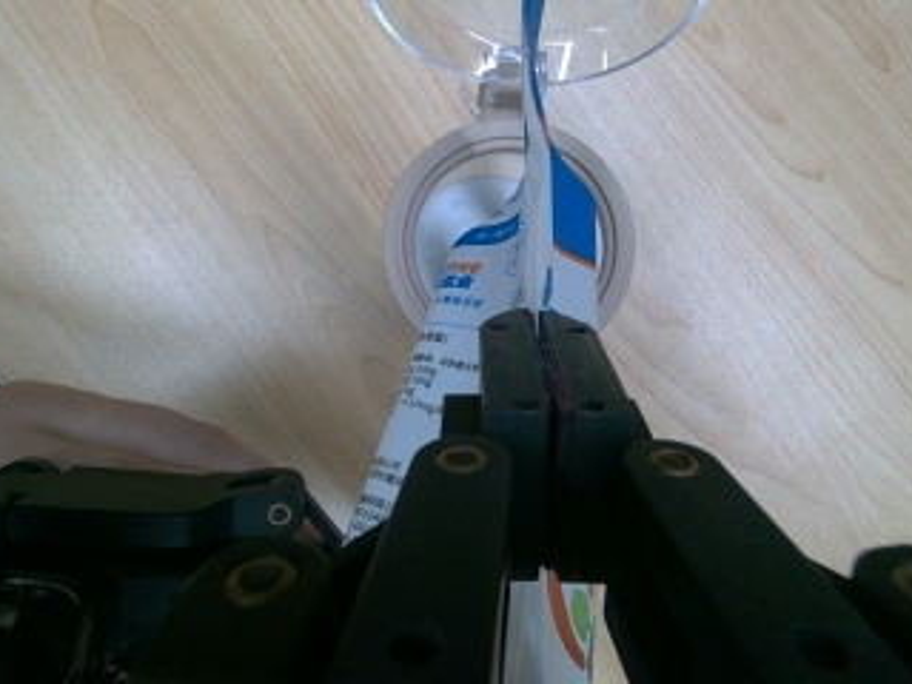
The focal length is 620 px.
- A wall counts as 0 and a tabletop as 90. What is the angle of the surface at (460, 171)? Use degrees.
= 59
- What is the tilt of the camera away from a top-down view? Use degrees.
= 1
